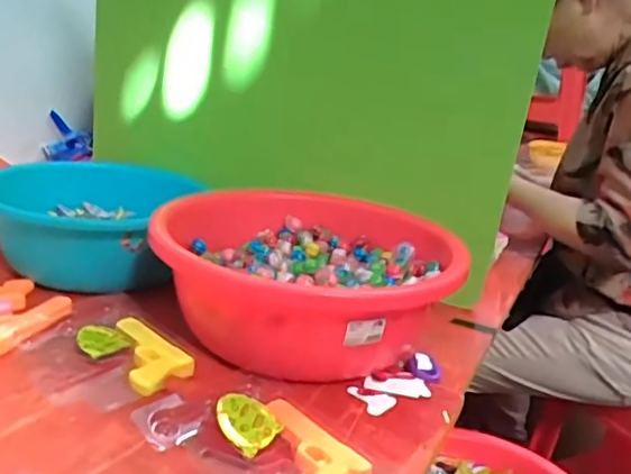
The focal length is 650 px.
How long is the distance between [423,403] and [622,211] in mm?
468

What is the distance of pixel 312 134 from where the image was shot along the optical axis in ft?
3.393

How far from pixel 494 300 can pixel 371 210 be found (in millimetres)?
206

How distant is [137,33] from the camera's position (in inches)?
33.24

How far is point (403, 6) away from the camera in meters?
0.510

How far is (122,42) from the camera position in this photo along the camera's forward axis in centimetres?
85.3

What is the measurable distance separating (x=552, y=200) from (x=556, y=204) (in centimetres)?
1.2

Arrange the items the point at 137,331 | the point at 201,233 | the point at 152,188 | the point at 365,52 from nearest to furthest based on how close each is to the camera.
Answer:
the point at 137,331, the point at 365,52, the point at 201,233, the point at 152,188

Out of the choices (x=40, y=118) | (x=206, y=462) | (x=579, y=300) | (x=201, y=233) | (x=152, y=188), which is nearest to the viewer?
(x=206, y=462)

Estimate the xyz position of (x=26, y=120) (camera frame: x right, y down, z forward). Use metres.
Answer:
(-0.589, -0.237, 1.315)

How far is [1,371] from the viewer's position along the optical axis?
0.574 meters

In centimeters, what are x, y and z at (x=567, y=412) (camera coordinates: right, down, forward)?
(46.3, 32.3, 118.4)

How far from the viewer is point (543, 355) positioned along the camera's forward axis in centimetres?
101.4

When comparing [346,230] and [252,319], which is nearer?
[252,319]

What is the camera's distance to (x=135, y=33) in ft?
2.772

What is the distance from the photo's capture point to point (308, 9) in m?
0.725

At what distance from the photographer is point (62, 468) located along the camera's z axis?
1.512ft

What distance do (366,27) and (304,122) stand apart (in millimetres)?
364

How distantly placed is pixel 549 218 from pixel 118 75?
682 mm

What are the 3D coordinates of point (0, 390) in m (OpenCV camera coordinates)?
(-0.267, 0.130, 0.546)

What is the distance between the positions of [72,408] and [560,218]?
774 mm

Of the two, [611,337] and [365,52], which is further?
[611,337]
